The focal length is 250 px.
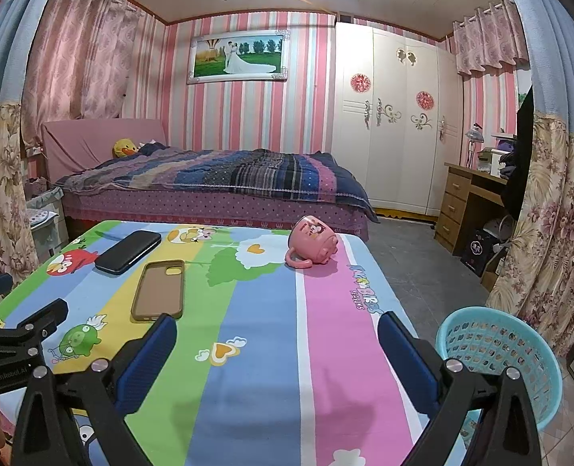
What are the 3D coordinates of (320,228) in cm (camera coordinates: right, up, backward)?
(6.0, 0.8, -44.0)

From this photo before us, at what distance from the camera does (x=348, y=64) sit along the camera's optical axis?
2065 millimetres

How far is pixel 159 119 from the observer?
284.8 centimetres

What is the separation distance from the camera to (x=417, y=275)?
56.05 inches

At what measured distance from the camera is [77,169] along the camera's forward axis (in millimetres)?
1474

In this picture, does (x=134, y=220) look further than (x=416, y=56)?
No

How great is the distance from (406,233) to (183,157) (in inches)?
89.58

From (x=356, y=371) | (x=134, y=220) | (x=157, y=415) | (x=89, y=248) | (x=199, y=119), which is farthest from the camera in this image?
(x=199, y=119)

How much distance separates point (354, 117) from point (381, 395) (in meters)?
2.54

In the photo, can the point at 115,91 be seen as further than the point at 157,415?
Yes

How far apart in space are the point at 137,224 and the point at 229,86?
9.474ft

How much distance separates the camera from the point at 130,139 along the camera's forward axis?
7.246 feet

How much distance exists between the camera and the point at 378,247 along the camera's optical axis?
1.80 m

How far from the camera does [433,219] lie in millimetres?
2555

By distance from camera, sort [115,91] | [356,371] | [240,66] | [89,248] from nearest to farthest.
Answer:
[356,371]
[89,248]
[115,91]
[240,66]

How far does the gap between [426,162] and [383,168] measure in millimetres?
538

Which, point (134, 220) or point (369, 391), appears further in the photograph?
point (134, 220)

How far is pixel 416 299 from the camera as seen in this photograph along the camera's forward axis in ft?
3.90

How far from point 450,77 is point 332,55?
1466 millimetres

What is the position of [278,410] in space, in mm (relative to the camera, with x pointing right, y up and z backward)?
(-6, -165, -186)

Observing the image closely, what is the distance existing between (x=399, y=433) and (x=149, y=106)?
12.043ft

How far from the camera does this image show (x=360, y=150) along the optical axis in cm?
238.1

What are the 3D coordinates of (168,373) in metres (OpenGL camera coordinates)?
(-0.124, -0.149, -0.208)
